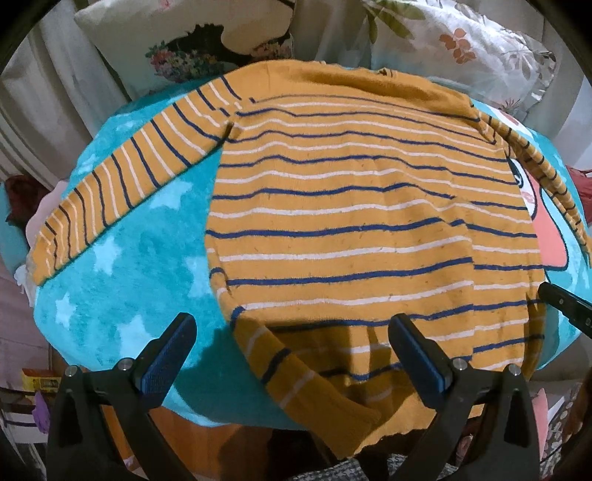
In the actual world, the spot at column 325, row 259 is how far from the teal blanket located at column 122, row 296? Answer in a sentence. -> That's roughly 20.4 centimetres.
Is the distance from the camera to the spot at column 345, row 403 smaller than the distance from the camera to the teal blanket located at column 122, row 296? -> yes
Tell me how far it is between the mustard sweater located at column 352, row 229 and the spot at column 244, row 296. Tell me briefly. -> Around 10.1 centimetres, point to point.
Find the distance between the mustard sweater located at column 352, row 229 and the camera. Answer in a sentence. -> It's about 18.3 centimetres away.
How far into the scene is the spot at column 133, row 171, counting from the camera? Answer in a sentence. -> That's 23.8 centimetres.
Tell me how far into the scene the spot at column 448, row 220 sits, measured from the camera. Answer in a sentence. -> It's about 18.0 centimetres away.
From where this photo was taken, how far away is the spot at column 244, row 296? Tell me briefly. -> Estimated at 16.8 centimetres.
